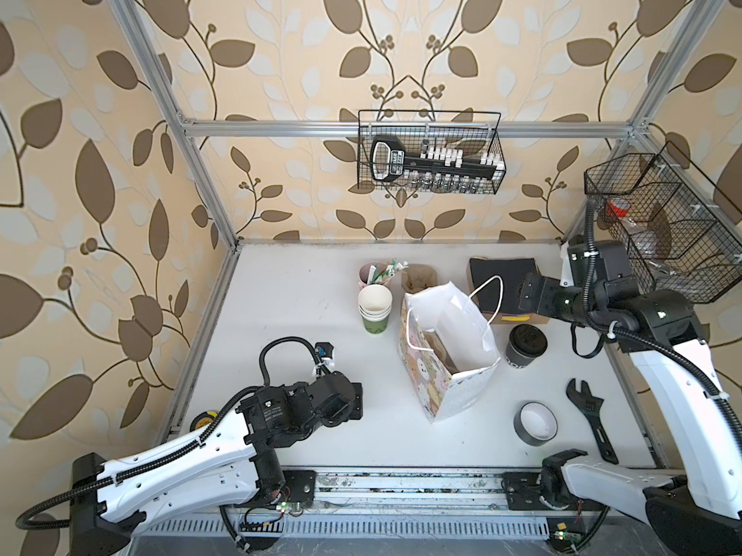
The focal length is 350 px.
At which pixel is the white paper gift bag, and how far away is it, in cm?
(449, 355), 90.0 cm
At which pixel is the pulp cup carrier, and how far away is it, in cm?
(436, 344), 91.8 cm
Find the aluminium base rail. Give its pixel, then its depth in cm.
(493, 493), 76.5 cm
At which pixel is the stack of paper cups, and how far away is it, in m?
(374, 303), 0.967 m
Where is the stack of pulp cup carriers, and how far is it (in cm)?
(416, 277), 110.3 cm
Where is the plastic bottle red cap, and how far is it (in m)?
(639, 231), 0.704 m
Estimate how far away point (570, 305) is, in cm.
53.8
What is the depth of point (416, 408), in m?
0.873
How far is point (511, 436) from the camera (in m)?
0.837
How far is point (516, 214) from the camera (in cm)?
115.8
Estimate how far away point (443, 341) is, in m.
0.922
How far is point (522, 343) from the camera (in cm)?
84.6
